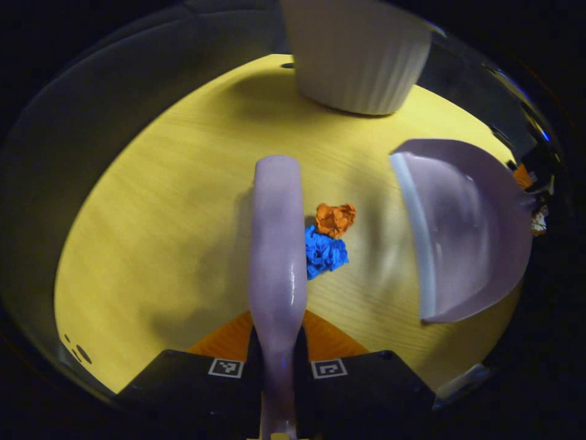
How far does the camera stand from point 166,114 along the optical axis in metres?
0.22

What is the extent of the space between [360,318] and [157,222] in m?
0.22

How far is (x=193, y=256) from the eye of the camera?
0.15 metres

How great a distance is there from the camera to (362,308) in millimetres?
146

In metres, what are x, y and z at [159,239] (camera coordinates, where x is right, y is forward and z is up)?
(-0.129, 0.158, -0.021)

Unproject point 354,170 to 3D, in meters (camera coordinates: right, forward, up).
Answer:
(0.065, 0.189, 0.057)

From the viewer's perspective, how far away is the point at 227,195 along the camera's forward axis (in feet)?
0.57

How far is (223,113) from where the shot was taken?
21.5 centimetres

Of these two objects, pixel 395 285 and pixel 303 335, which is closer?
pixel 303 335

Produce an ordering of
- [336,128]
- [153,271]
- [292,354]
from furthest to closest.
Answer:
[336,128] > [153,271] > [292,354]

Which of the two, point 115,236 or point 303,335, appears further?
point 115,236

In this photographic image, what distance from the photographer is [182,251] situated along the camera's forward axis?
0.15 m

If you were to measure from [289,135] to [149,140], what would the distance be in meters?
0.20

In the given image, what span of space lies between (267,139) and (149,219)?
0.527 feet

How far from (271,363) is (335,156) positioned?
0.21 m

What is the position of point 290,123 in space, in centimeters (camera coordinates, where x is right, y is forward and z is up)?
(-0.1, 20.9, 13.1)

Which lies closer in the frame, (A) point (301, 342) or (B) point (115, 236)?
(A) point (301, 342)

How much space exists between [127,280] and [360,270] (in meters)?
0.23

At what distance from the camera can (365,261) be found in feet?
0.53

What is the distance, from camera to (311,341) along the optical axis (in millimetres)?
93

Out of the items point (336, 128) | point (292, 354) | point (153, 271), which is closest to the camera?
point (292, 354)

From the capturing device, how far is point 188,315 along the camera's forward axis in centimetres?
13.6

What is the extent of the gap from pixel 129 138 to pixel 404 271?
0.43 meters
